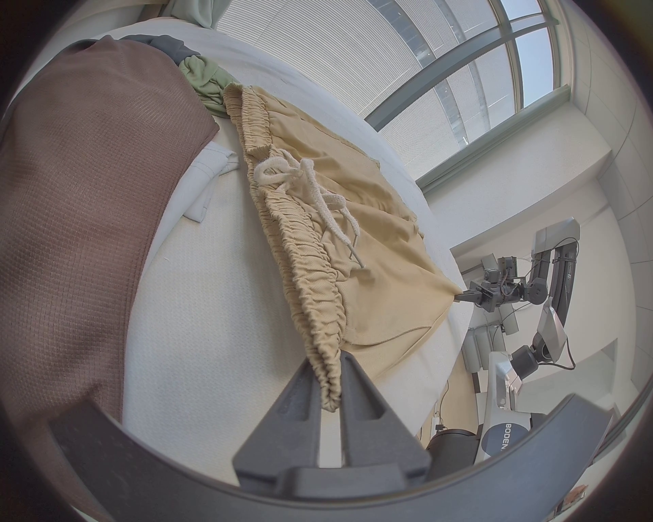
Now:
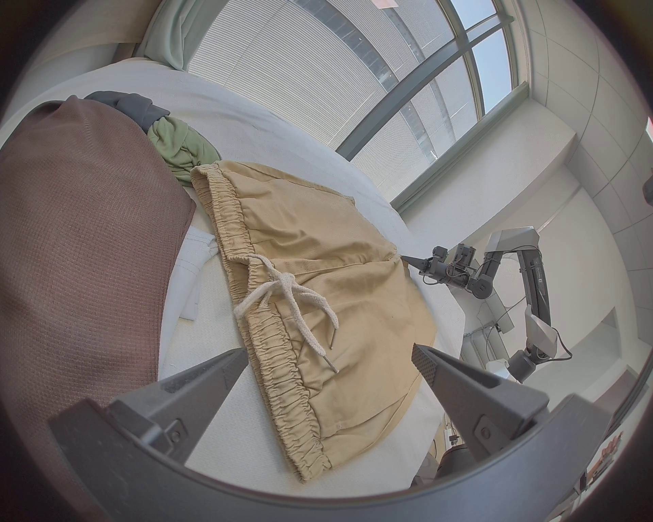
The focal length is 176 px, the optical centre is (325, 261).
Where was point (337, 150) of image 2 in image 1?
[365, 119]
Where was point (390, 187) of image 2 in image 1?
[416, 166]
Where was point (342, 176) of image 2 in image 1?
[368, 141]
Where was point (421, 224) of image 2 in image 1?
[444, 208]
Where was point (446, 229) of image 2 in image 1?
[468, 217]
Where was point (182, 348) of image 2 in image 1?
[180, 245]
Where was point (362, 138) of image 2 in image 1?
[392, 110]
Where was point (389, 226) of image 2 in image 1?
[411, 198]
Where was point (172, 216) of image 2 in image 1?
[195, 127]
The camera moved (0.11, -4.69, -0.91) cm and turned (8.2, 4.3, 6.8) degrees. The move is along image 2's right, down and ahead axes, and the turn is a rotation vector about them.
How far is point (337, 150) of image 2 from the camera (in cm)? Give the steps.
Match in image 1: (365, 119)
Lens distortion: too large to triangulate
Depth: about 135.1 cm
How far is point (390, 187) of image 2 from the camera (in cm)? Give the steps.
Match in image 1: (416, 166)
Lens distortion: too large to triangulate
Depth: about 184.2 cm
